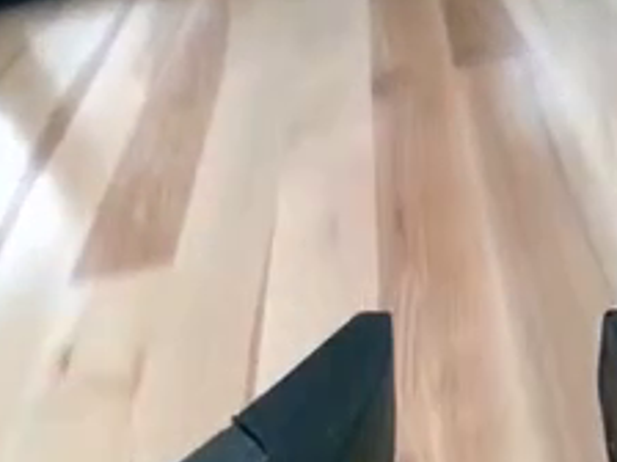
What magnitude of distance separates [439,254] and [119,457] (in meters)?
0.130

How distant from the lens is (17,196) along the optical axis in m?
0.468

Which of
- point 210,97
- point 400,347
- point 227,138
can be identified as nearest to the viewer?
point 400,347

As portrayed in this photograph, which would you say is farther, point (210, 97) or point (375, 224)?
point (210, 97)

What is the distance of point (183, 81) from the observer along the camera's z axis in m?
0.535

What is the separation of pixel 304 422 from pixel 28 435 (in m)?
0.262

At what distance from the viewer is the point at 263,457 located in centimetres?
7.2

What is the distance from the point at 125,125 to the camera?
0.505m

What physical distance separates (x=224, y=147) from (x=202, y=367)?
0.158m

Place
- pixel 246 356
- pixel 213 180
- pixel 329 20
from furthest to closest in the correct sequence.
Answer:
pixel 329 20
pixel 213 180
pixel 246 356

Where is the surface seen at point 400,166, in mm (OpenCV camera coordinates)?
(41, -28, 388)

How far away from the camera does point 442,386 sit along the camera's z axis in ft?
0.908

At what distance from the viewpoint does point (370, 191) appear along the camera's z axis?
0.378 m

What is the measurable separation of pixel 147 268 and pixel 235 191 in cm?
5.6

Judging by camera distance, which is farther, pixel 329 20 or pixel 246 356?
pixel 329 20

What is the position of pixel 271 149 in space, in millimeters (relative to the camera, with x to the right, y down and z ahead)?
(-17, -39, 433)

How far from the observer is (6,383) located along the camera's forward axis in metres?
0.345

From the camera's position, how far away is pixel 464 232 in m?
0.336

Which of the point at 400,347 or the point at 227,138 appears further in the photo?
the point at 227,138

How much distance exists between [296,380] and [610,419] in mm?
36

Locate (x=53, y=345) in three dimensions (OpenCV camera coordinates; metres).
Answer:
(-0.096, 0.043, 0.356)

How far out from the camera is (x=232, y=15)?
0.601 metres

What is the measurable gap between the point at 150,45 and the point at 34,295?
258 millimetres
